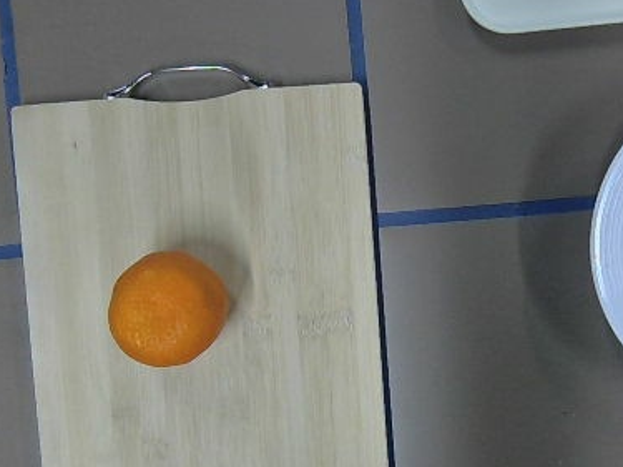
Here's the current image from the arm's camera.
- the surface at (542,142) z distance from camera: 523 mm
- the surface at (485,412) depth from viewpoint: 533 mm
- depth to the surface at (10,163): 569 mm
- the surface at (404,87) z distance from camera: 532 mm
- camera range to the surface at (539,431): 529 mm
